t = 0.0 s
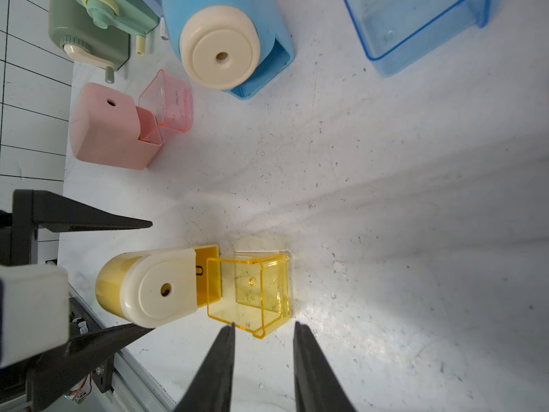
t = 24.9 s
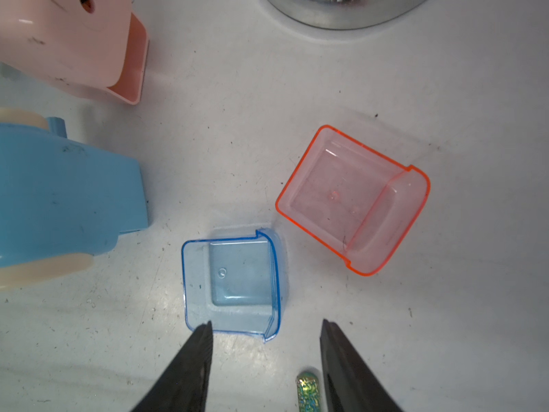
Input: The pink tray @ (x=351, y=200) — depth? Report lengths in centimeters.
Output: about 15.0 cm
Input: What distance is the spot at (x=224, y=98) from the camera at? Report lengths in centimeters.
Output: about 16.2 cm
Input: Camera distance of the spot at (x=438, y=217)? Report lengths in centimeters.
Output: about 14.4 cm
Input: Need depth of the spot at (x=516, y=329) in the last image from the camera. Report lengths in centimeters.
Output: about 13.8 cm
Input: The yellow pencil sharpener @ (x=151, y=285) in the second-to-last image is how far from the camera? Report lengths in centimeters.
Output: about 15.0 cm
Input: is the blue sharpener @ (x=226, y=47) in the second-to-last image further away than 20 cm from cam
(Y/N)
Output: N
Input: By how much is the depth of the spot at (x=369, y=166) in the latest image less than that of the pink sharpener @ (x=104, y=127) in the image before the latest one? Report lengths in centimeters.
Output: 7.2 cm
